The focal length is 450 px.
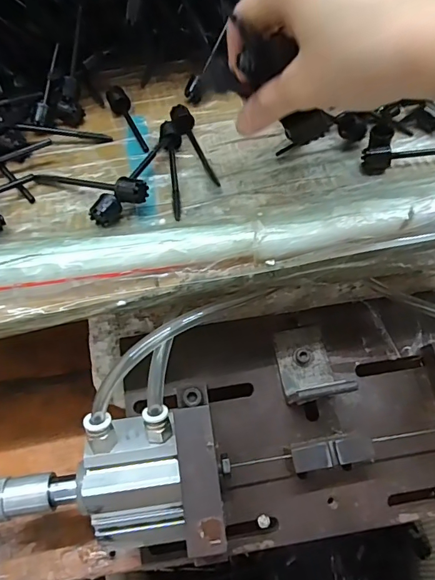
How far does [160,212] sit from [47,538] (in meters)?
0.230

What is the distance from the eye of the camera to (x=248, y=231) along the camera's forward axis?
0.243 m

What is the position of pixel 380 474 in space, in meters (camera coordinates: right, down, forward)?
(0.107, 0.120, 0.291)

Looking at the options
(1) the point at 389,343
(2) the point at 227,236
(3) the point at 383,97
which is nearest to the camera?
(3) the point at 383,97

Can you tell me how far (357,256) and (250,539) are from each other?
0.613 feet

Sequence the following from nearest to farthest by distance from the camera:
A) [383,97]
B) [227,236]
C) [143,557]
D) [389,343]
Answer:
[383,97] → [227,236] → [143,557] → [389,343]

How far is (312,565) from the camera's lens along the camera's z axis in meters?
0.439

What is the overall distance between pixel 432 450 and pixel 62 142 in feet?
1.090

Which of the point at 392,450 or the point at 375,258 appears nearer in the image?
the point at 375,258

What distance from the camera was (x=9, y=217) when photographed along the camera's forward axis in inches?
11.02

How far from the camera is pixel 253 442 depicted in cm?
29.7

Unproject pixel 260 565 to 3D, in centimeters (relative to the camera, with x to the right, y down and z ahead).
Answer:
(4.2, 26.7, 43.0)

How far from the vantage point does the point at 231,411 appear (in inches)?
11.95

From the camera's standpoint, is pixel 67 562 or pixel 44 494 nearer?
pixel 44 494

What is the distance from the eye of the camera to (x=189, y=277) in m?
0.245

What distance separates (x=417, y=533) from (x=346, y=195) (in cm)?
41.2

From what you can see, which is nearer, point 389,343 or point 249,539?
point 249,539

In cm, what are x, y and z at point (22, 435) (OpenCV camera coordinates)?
(-15.0, 11.2, 34.2)

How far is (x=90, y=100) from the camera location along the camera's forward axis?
0.346 meters

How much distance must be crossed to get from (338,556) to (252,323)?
279 mm

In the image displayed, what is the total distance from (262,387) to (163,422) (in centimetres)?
9.0

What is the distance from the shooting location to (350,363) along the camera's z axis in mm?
311

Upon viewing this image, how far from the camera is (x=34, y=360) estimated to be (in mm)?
371
